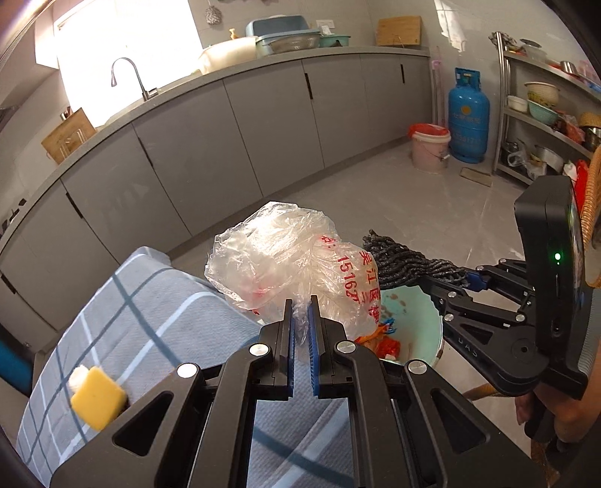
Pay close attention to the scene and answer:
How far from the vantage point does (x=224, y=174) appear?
1.034m

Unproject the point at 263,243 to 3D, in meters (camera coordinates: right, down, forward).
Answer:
(-0.017, -0.002, 0.118)

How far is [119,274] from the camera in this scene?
0.329m

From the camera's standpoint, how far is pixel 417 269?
0.189 meters

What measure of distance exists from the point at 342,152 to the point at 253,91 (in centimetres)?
66.5

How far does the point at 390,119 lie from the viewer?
135.3 cm

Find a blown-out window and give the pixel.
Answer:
(123, 64)

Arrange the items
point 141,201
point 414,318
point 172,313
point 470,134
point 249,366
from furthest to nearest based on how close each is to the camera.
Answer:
point 470,134 > point 141,201 > point 414,318 > point 172,313 > point 249,366

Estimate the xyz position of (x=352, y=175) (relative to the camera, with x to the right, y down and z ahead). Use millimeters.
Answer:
(335, -436, 1351)

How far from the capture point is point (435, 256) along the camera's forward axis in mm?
810

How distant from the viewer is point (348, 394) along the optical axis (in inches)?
2.50

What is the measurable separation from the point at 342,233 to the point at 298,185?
44.8cm

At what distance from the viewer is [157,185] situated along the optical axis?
880 mm

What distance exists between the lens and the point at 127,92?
86.8cm

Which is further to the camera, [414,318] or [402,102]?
[402,102]

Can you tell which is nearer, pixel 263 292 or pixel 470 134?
pixel 263 292

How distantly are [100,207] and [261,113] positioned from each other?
0.875m

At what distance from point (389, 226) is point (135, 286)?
0.973m
